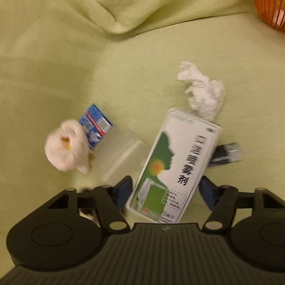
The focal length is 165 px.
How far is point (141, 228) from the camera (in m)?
0.06
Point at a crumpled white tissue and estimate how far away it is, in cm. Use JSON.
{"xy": [203, 92], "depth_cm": 18.8}
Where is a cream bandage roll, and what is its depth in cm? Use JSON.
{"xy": [65, 149], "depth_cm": 18.6}
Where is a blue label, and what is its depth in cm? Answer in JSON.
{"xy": [98, 127], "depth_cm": 22.4}
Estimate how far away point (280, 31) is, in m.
0.24
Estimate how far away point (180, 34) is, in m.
0.31
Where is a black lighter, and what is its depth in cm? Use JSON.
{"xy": [227, 152], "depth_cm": 18.1}
